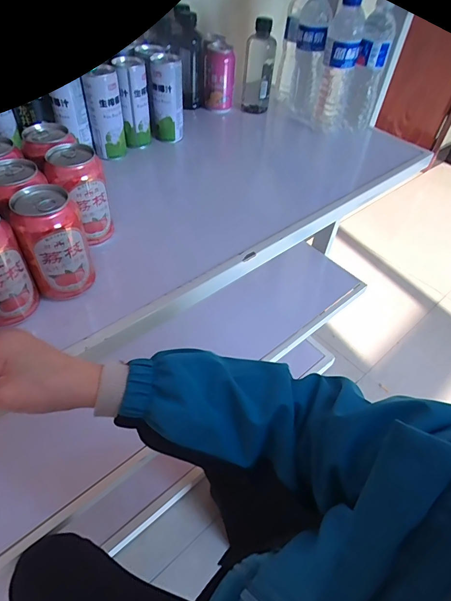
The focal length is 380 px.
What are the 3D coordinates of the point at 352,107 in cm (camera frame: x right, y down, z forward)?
(26.4, -40.1, 78.6)

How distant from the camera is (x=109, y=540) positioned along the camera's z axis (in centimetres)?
89.0

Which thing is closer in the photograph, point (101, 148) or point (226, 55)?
point (101, 148)

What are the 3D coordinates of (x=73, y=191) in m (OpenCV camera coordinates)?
(-0.171, -0.124, 0.428)

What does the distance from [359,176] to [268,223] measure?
257mm

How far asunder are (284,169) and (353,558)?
883 mm

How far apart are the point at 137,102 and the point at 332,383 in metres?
0.548

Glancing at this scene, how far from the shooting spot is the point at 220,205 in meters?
0.998

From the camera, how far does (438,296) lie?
164.3 centimetres

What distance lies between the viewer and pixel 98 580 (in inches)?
20.57

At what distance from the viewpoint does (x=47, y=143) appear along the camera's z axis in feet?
1.496

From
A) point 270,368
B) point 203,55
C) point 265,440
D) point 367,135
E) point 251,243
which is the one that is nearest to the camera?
point 265,440

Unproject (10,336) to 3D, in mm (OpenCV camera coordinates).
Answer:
(-183, 30, 325)

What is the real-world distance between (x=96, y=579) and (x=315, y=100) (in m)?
0.905

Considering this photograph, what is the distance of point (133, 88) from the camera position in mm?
617

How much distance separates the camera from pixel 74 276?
41.3cm

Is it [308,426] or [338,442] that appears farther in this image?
[308,426]

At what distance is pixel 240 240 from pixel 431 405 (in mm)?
840

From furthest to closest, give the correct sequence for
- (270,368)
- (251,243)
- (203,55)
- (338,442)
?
1. (251,243)
2. (203,55)
3. (270,368)
4. (338,442)

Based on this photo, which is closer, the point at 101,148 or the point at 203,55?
the point at 101,148

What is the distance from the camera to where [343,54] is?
2.263 feet

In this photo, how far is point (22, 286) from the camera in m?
0.379

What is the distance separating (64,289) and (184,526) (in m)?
0.765
